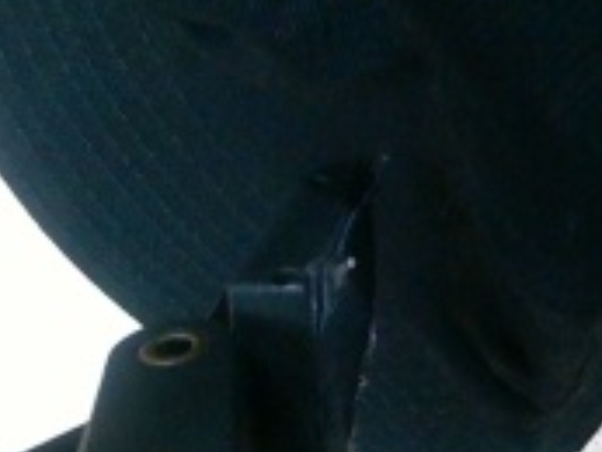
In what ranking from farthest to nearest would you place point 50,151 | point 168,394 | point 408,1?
point 50,151 > point 408,1 > point 168,394

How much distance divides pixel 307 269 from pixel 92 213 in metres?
0.126

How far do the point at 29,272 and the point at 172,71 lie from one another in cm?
6.2

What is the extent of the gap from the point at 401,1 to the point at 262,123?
43 millimetres

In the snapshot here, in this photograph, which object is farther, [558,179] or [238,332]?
[558,179]

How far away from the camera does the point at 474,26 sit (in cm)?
16.5

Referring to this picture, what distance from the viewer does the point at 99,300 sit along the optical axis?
0.201 m

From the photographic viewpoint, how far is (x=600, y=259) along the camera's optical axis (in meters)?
0.174

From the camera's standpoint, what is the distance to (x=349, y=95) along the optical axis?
176mm

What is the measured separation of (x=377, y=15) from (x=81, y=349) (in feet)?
0.360

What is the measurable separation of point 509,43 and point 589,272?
0.191ft

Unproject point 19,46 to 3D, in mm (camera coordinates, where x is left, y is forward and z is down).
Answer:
(63, 187, -41)

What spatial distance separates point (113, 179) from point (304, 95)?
4.9 cm

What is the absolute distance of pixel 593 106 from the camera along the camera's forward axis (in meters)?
0.169

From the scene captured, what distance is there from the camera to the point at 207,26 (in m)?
0.177

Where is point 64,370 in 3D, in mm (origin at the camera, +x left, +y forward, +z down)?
(57, 204, 35)

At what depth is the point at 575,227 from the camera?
0.173 meters

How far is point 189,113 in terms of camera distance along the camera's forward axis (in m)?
0.182

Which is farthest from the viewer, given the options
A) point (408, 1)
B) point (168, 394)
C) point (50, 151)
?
point (50, 151)

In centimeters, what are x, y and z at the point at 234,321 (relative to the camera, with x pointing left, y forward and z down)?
(0.6, 7.6, 0.9)

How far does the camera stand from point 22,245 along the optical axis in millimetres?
200

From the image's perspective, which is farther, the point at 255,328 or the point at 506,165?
the point at 506,165

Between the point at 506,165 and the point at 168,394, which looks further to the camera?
the point at 506,165
